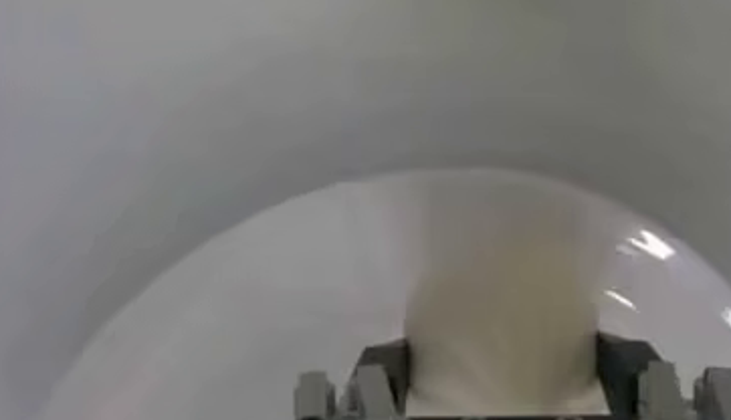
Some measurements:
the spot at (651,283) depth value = 9.4 inches.
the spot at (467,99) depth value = 10.1 inches.
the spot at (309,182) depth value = 10.1 inches.
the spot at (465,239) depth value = 9.7 inches.
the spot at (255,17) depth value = 10.0 inches.
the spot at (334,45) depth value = 10.0 inches.
